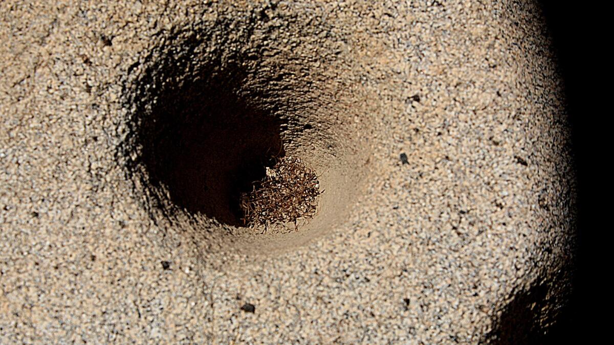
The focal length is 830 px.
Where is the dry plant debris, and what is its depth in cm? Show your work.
Pixel: (282, 194)
Edge pixels: (242, 220), (315, 173)
Span in pixels = √((315 − 242)² + (220 − 173)²) = 87 px
Physical span ≈ 5.8 cm
Depth = focal length × physical span ÷ span in pixels = 830 × 5.8 ÷ 87 = 55.3 cm
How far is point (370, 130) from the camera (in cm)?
48.7
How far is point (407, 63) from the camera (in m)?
0.471
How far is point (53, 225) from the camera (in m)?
0.448
